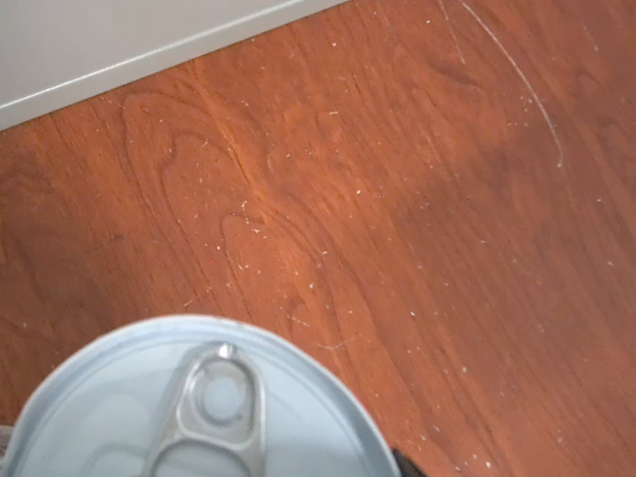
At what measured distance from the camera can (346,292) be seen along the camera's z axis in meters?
0.257

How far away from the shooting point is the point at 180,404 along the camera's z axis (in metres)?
0.087

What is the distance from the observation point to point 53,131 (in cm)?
20.4

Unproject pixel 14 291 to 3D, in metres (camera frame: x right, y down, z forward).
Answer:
(-0.128, 0.022, 0.185)

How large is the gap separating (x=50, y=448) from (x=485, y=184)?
0.275 metres

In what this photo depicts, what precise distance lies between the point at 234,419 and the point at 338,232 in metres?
0.177

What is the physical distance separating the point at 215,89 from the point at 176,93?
0.021 metres

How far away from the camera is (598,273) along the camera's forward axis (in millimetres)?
331

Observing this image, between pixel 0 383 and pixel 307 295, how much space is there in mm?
143

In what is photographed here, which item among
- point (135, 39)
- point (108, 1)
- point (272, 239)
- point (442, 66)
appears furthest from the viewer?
point (442, 66)

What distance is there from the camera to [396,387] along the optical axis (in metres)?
0.259

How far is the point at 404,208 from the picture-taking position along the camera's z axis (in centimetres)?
28.2

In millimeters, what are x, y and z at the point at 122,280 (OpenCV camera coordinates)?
(-88, 18, 207)

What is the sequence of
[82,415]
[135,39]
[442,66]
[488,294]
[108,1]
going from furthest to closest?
[442,66] → [488,294] → [135,39] → [108,1] → [82,415]

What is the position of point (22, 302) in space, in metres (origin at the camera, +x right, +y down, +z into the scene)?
(-0.125, 0.026, 0.186)

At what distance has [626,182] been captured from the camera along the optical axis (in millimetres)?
358

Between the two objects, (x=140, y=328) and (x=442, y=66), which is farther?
(x=442, y=66)

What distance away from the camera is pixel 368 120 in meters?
0.283

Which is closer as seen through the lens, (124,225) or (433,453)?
(124,225)

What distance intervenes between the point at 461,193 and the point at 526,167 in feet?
0.167

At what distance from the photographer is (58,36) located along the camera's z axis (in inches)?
6.37

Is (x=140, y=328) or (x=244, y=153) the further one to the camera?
(x=244, y=153)

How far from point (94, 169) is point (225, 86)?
8.1 centimetres
